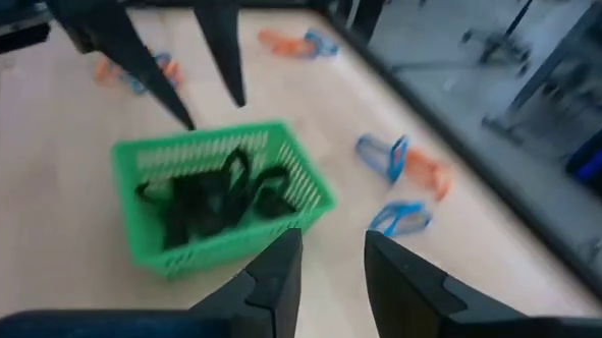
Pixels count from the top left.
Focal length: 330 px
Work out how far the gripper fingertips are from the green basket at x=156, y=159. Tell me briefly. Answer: Around 22 cm to the green basket.
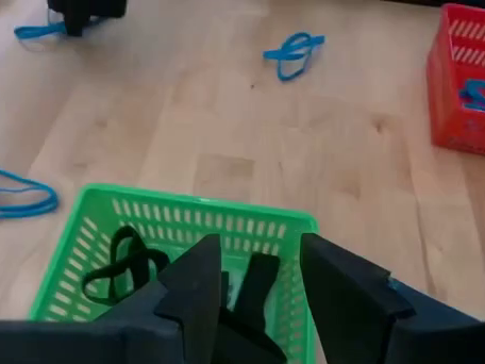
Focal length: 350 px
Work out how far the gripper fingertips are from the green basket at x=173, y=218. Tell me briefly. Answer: Around 13 cm to the green basket.
